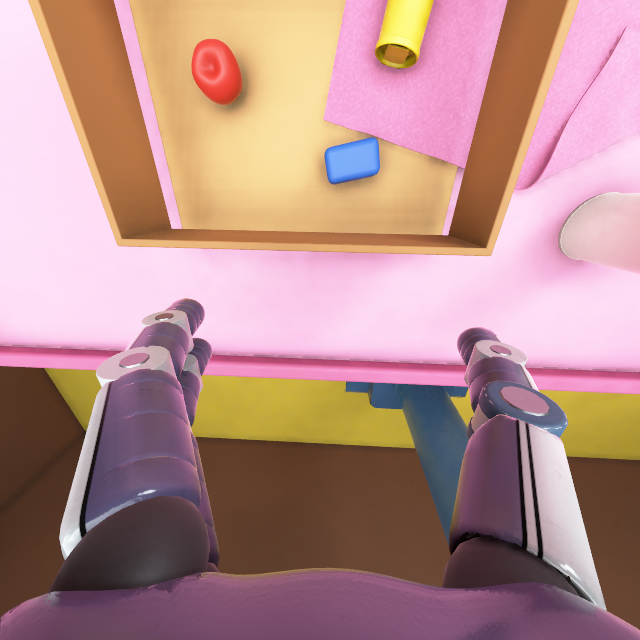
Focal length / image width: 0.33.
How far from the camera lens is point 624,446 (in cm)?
143.5

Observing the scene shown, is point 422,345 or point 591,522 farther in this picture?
point 591,522

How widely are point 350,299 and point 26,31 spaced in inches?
12.44

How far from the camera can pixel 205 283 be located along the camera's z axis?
9.98 inches

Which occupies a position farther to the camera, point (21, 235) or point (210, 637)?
point (21, 235)

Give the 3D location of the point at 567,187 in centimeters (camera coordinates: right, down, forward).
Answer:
(20.7, -11.1, 19.9)

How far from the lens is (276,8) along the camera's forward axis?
0.156m

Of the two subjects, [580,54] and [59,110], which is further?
[59,110]

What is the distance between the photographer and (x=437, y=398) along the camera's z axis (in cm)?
77.7

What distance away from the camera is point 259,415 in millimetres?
1455

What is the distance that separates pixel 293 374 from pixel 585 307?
31.7cm

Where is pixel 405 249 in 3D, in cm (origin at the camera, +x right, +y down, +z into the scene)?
(5.3, -4.4, 14.9)

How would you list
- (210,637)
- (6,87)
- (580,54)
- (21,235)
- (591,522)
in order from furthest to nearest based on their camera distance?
(591,522)
(21,235)
(6,87)
(580,54)
(210,637)

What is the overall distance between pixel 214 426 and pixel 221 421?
0.074m

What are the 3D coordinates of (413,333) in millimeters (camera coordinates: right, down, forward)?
(106, 15, 270)

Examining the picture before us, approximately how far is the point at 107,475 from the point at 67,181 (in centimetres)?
30.0

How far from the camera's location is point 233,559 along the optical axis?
1.050 meters

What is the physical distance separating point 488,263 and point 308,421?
1.422m

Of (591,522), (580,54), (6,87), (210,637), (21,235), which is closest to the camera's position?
(210,637)

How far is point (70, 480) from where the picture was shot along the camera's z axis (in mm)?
1326

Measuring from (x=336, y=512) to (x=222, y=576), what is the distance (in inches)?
59.63

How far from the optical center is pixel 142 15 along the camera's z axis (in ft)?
0.526

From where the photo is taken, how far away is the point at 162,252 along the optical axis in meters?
0.240
